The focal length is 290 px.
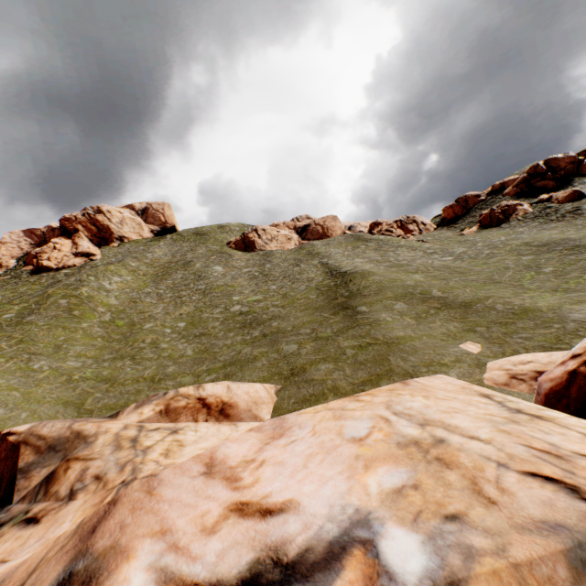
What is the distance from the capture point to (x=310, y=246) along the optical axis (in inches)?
2093

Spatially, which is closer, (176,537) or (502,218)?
(176,537)

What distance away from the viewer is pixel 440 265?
30.7 m

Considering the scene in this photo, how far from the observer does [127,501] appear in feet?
9.48

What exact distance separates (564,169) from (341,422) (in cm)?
6145

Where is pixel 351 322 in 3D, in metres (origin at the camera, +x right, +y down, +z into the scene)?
(4.10, 2.10, 20.64)

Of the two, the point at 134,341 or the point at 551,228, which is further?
the point at 551,228

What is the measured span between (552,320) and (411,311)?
292 inches

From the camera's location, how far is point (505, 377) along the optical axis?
12.0m

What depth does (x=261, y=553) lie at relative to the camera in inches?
88.2

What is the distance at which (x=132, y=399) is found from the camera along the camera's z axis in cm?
1814

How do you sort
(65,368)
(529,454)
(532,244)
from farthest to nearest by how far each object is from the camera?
1. (532,244)
2. (65,368)
3. (529,454)

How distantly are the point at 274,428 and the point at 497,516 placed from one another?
3.00 metres

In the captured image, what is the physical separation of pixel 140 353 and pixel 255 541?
25558 mm

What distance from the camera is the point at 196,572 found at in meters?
2.17

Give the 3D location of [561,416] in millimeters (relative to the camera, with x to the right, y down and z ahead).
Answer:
(3952, 1811, 4309)

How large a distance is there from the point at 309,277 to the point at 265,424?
31272 mm

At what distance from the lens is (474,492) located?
2494mm

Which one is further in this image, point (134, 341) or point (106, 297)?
point (106, 297)

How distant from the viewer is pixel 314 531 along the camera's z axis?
93.1 inches

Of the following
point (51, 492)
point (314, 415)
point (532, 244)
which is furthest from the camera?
point (532, 244)

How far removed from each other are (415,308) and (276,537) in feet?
67.6

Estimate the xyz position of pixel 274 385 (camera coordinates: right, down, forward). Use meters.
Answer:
(-1.02, 5.03, 16.00)
